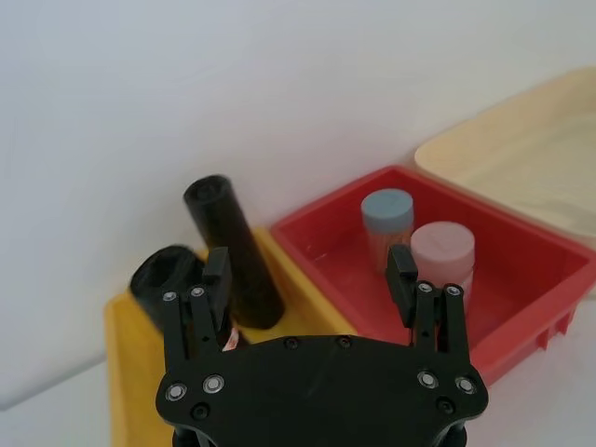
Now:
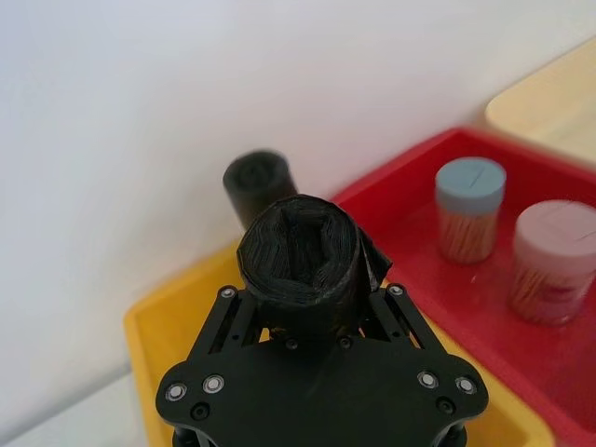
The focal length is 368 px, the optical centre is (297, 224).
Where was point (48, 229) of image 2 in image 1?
[49, 229]
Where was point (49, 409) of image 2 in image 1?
[32, 389]
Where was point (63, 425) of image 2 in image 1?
[43, 402]
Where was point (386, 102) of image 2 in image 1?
[327, 144]
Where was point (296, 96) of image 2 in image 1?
[251, 136]
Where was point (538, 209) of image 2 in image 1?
[428, 227]
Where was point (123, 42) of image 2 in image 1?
[117, 94]
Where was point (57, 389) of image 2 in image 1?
[41, 371]
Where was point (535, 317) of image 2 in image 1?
hidden
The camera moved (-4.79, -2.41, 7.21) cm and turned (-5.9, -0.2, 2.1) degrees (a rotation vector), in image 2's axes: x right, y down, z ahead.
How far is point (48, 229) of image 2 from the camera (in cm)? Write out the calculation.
In image 1: (49, 229)
Lens distortion: small
With the camera's turn undone = (49, 229) rotated by (5.9, 0.2, -2.1) degrees = (50, 200)
Disparity in y = 200 - 229 = -29 px
Pixels from centre = 200 - 224 = -24 px
Depth = (focal length * move down - pixels from centre * move ahead) / disparity = (368 * (-2.41) - (-24) * 7.21) / (-29) = (-886.88 - (-173.04)) / (-29) = -713.84 / (-29) = 24.6 cm
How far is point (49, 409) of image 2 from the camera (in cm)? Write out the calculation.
In image 1: (32, 389)
Lens distortion: small
With the camera's turn undone = (32, 389) rotated by (5.9, 0.2, -2.1) degrees = (50, 354)
Disparity in y = 354 - 409 = -55 px
Pixels from centre = 354 - 224 = 130 px
Depth = (focal length * move down - pixels from centre * move ahead) / disparity = (368 * (-2.41) - 130 * 7.21) / (-55) = (-886.88 - 937.3) / (-55) = -1824.18 / (-55) = 33.2 cm
